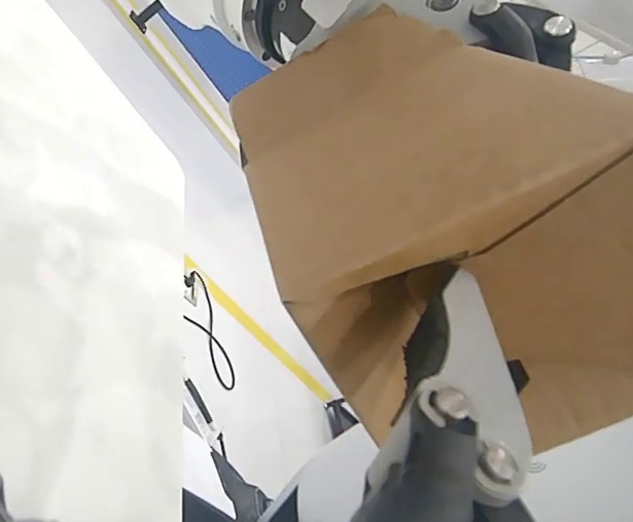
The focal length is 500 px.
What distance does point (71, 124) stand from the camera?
1.528 ft

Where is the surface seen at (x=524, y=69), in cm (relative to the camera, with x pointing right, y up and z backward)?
(4.8, 4.5, -12.8)

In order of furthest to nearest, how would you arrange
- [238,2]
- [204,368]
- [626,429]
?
[204,368] → [626,429] → [238,2]

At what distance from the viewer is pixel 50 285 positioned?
0.34 metres

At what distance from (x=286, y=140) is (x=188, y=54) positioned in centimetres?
332.6

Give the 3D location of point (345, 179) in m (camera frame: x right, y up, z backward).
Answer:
(0.007, 0.020, -0.129)

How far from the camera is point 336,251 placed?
0.11 metres

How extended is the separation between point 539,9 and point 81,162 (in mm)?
411

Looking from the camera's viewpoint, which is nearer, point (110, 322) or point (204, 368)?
point (110, 322)

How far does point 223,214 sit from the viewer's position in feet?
8.66

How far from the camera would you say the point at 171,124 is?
256.6 centimetres

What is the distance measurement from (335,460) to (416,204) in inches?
18.51

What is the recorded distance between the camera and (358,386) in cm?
12.6

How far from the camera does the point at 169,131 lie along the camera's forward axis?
2478 millimetres

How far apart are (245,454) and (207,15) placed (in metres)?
1.67

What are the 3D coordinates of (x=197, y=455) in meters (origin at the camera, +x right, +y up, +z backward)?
(-0.203, -0.341, -0.847)

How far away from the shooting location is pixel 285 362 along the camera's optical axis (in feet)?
8.02

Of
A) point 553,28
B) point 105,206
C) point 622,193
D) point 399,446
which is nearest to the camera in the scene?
point 399,446

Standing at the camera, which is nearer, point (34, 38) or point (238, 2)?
point (238, 2)

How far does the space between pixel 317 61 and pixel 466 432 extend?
135 mm

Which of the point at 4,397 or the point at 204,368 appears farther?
the point at 204,368

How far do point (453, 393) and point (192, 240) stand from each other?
2106 mm

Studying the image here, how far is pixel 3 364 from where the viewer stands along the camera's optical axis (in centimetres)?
26.6
